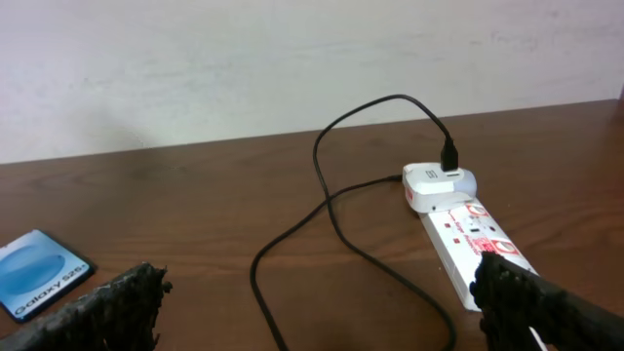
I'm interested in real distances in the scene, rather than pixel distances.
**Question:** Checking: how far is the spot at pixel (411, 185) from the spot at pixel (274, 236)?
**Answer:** 0.165 metres

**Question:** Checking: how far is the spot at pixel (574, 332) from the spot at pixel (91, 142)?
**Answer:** 0.752 metres

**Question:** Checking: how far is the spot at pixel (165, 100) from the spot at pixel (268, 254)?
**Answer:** 0.392 metres

